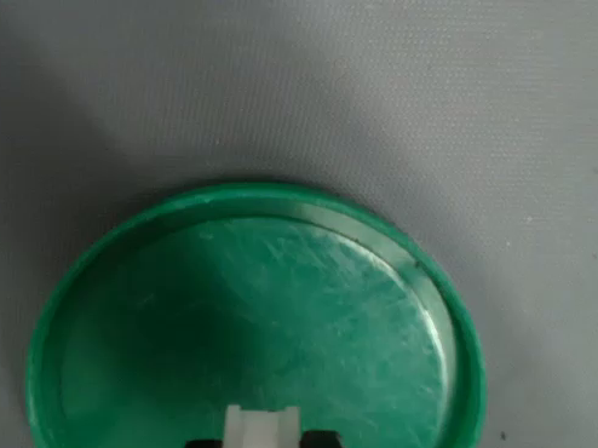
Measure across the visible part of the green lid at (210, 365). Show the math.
Real span ≈ 8.6 cm
Opposite edges: (27, 374), (481, 354)
Apparent span = √((481 - 27)² + (374 - 354)²) = 454 px
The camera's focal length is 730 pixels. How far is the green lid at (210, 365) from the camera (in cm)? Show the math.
Depth = focal length × real span / apparent span = 730 × 8.6 / 454 = 13.8 cm
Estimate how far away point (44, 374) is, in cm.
14.5
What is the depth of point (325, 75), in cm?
12.1
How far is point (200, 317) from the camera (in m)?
0.14
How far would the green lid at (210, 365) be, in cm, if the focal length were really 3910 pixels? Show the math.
Depth = focal length × real span / apparent span = 3910 × 8.6 / 454 = 74.1 cm
